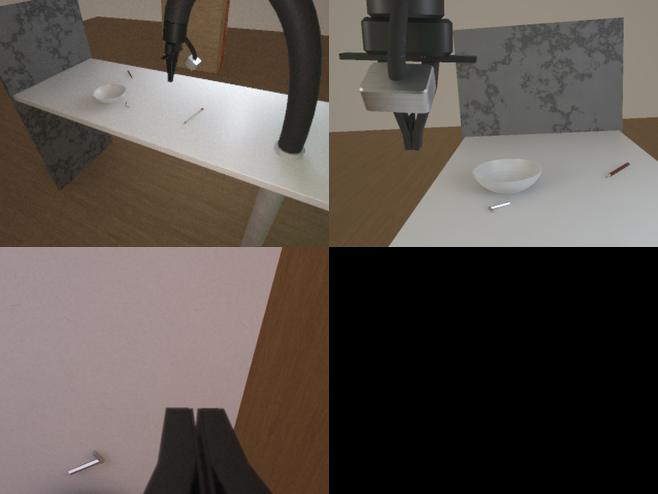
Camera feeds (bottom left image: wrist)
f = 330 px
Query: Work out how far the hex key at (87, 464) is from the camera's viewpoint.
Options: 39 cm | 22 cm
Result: 39 cm
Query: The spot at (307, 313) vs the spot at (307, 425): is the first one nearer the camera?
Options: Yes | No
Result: Yes
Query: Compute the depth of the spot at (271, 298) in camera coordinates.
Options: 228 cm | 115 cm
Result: 115 cm
